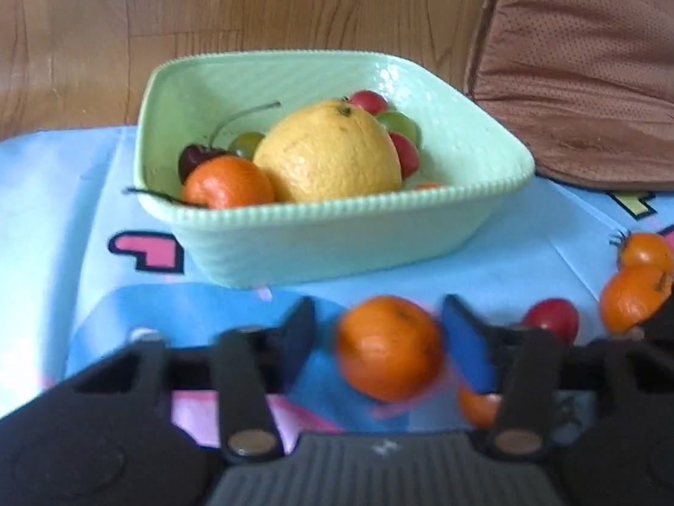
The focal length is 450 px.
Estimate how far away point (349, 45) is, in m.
0.337
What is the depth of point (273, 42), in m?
0.315
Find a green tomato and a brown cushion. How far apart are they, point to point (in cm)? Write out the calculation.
Green tomato: at (398, 118), depth ≈ 26.6 cm
Brown cushion: at (603, 17), depth ≈ 36.3 cm
Offset across the image ≈ 23.4 cm
Depth offset = 36.3 - 26.6 = 9.7 cm
Distance = sqrt(offset across the image^2 + depth offset^2) = sqrt(23.4^2 + 9.7^2) = 25.3 cm
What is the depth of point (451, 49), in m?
0.366
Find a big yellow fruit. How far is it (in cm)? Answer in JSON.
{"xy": [325, 151], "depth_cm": 17.1}
